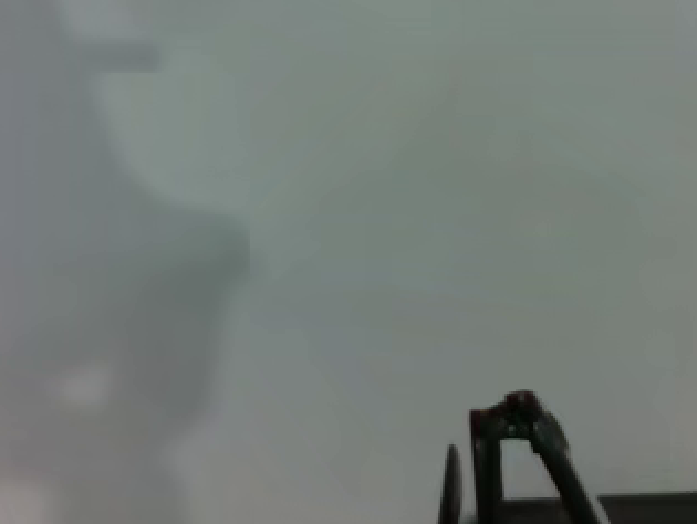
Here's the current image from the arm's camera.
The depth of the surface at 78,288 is 10.9 in.
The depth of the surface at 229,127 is 11.8 in.
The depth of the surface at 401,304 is 11.5 in.
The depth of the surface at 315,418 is 10.9 in.
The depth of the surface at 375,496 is 10.7 in.
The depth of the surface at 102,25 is 11.8 in.
